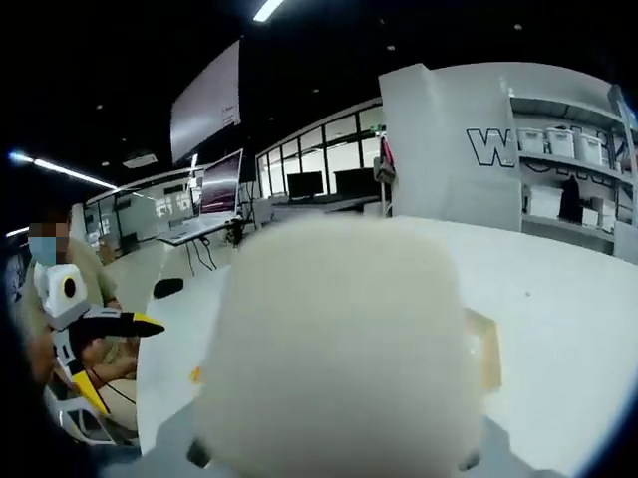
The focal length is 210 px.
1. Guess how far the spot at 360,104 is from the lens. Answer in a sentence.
It's 10.6 ft away.
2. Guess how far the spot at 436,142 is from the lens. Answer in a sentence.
It's 7.0 ft away.
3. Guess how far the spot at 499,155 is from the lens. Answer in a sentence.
It's 5.5 ft away.
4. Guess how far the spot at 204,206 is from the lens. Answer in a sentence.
It's 2.7 ft away.
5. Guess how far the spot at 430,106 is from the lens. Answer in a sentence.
It's 6.5 ft away.
